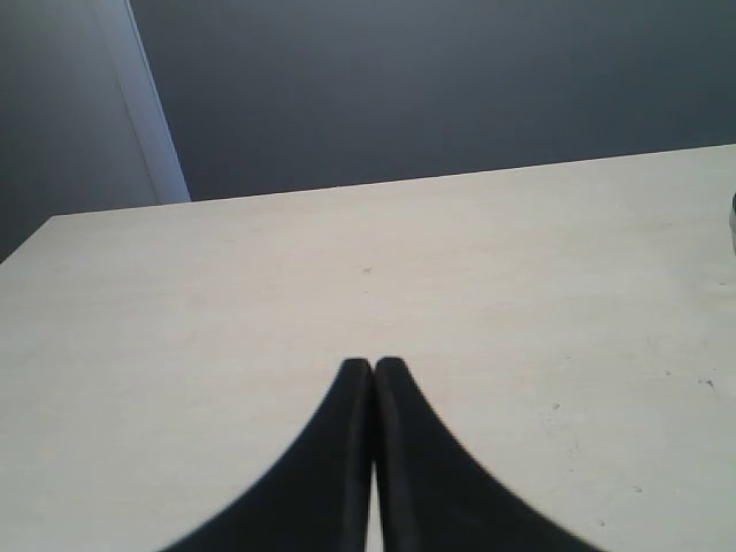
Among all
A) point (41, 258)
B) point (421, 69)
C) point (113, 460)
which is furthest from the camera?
point (421, 69)

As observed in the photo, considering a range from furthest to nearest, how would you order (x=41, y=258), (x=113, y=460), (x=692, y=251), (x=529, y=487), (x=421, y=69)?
(x=421, y=69)
(x=41, y=258)
(x=692, y=251)
(x=113, y=460)
(x=529, y=487)

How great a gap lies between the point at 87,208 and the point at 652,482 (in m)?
0.981

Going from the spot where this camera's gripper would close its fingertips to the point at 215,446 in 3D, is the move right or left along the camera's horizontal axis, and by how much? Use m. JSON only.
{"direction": "left", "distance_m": 0.099}

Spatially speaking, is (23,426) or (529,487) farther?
(23,426)

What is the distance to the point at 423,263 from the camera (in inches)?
21.03

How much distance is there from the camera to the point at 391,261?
54.4cm

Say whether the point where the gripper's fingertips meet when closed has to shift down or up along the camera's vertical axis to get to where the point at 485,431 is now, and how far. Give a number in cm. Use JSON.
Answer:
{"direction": "down", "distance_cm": 8.0}

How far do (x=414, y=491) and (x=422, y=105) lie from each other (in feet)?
3.087

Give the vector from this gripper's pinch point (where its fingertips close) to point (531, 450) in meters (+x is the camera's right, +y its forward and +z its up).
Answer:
(0.096, 0.217, -0.086)

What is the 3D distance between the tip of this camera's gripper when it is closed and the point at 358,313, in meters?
0.358

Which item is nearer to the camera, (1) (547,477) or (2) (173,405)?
(1) (547,477)

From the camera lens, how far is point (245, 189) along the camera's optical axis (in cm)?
104.3

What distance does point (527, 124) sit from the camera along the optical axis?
3.244ft

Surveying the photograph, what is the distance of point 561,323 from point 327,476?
15.50 inches

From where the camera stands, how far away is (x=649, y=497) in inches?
11.87

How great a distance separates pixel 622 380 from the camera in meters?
0.377

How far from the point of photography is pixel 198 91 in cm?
95.3

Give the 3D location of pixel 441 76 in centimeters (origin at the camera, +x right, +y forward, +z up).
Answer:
(12.4, 93.8, 28.8)

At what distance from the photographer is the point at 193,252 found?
23.94 inches

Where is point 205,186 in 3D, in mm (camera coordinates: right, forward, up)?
(-293, 1035, 116)

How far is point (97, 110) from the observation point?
948 millimetres

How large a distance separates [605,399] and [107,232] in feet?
1.866

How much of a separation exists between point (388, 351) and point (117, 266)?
336 mm

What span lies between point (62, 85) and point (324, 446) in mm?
1017

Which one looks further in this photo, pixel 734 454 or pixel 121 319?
pixel 121 319

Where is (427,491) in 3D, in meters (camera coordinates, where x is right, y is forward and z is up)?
(0.008, 0.070, -0.030)
